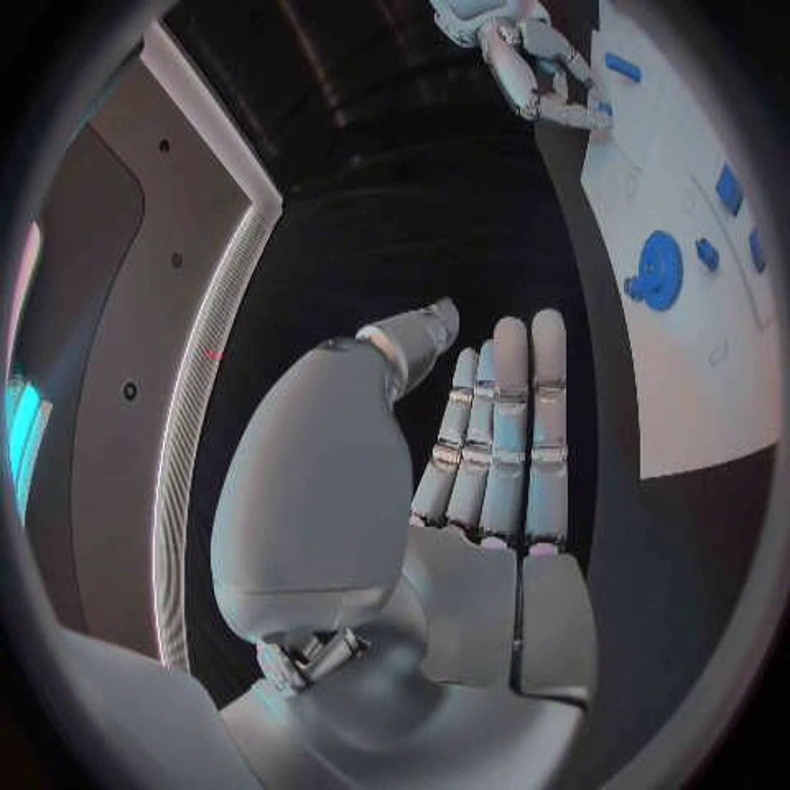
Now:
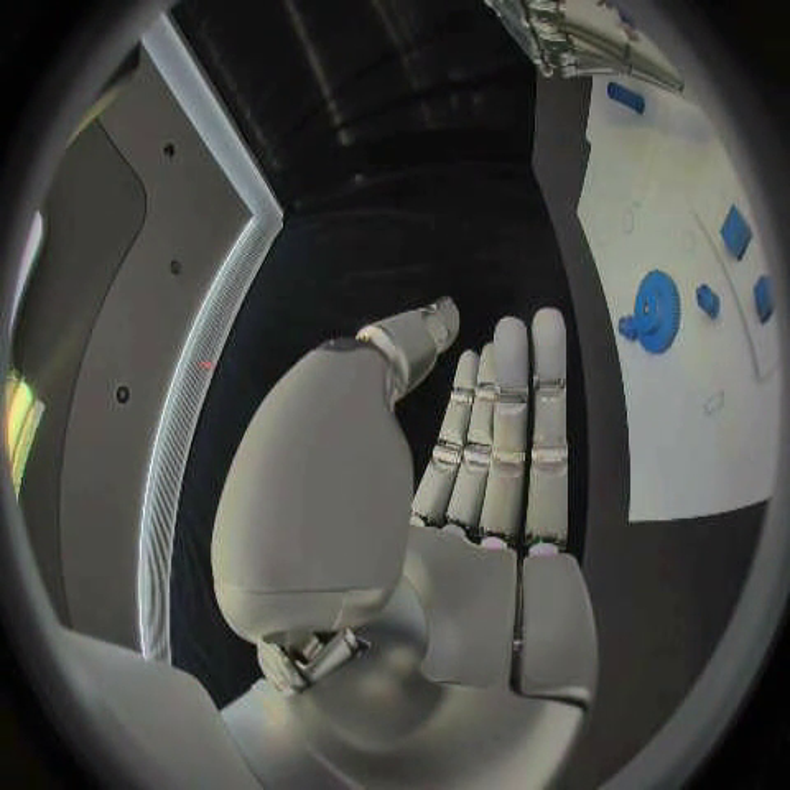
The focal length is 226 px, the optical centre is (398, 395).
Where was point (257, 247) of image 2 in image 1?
[257, 234]
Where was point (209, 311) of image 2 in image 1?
[212, 301]
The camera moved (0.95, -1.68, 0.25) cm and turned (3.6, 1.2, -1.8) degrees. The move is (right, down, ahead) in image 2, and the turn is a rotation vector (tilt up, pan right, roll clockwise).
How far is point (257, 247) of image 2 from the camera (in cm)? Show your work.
Same point in image 1: (257, 234)
Lens distortion: too large to triangulate
Estimated depth ≈ 119.7 cm
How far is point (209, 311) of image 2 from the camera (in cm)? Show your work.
Same point in image 1: (212, 301)
Lens distortion: too large to triangulate
Estimated depth ≈ 98.5 cm
